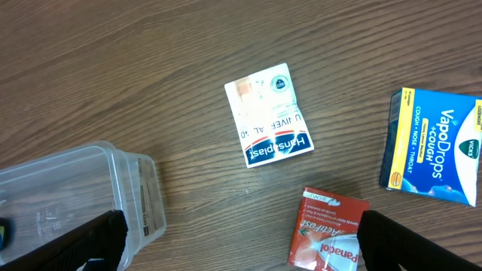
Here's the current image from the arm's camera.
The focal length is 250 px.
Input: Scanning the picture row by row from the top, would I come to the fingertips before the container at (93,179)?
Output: No.
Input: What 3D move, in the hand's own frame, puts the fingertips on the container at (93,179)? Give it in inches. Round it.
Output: It's 9 inches left, 6 inches down and 9 inches forward.
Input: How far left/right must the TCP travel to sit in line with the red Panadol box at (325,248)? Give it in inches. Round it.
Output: Estimate: 4 inches right.
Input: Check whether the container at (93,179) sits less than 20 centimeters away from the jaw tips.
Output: no
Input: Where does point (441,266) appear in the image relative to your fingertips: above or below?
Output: In the image, point (441,266) is below the fingertips.
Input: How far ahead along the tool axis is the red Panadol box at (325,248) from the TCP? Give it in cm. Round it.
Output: 12 centimeters in the pointing direction.
